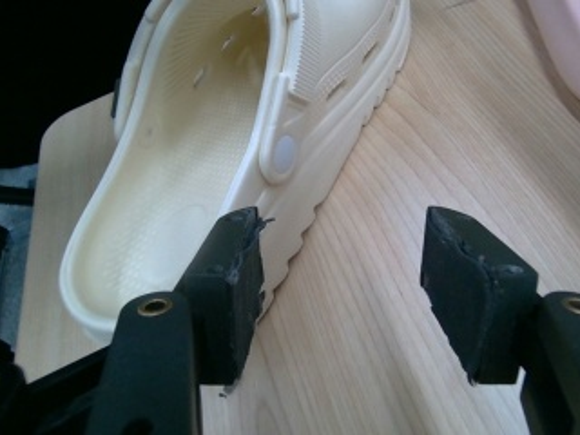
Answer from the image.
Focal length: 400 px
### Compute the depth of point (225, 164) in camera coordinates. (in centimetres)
I'd estimate 20.3 centimeters.

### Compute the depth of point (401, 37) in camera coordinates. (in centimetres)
I'd estimate 22.3 centimeters.

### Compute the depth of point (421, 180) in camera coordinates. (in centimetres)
I'd estimate 19.6 centimeters.

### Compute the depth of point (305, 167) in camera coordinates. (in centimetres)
I'd estimate 17.8 centimeters.

